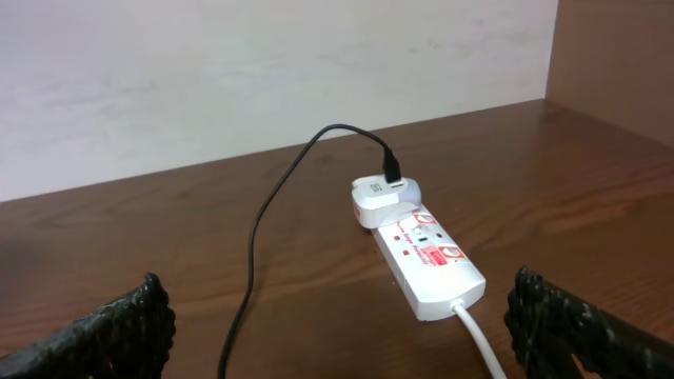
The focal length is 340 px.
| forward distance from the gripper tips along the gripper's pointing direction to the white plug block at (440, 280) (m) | 0.153 |
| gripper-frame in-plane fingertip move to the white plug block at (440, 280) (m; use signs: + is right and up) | [+0.087, -0.115] |
